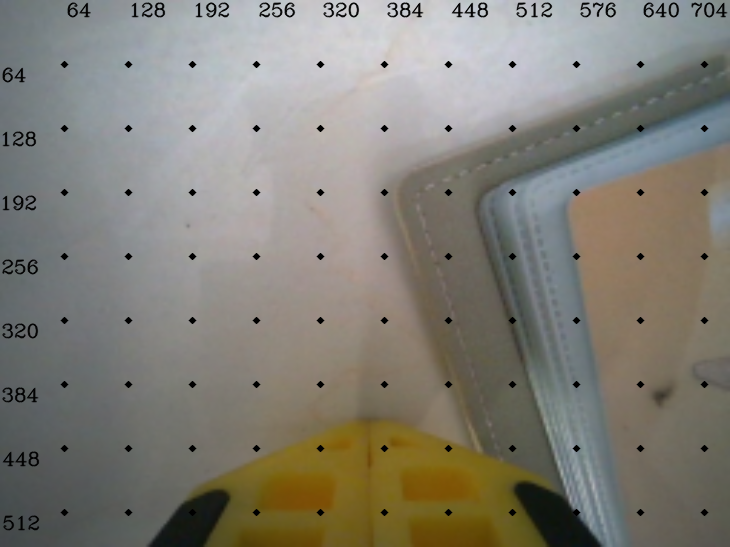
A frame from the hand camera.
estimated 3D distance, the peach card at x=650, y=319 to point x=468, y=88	48 mm
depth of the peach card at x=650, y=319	73 mm
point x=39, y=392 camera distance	79 mm
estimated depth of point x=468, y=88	69 mm
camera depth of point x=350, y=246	75 mm
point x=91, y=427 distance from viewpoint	82 mm
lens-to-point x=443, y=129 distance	70 mm
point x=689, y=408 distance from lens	80 mm
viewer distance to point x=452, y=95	69 mm
